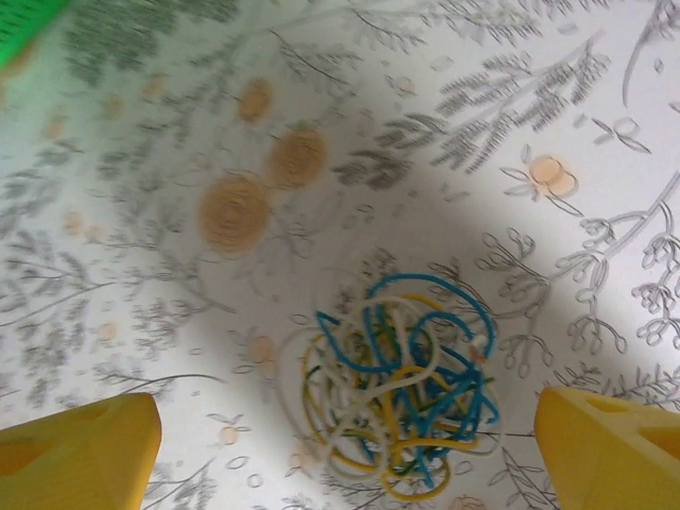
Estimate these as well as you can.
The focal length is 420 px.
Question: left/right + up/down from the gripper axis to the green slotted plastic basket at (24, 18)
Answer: left: 0.185 metres, then up: 0.095 metres

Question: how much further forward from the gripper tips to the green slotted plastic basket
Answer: approximately 0.208 metres

